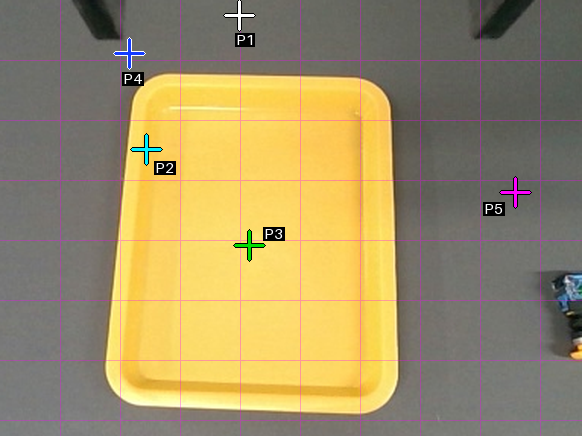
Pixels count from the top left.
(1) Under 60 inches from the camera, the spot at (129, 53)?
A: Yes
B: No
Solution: A
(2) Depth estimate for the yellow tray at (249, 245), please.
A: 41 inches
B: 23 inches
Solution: B
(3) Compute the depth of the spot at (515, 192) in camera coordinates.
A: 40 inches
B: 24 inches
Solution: B
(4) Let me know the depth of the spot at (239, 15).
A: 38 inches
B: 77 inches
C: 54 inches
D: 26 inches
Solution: D
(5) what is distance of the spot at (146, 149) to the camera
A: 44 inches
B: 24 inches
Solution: B
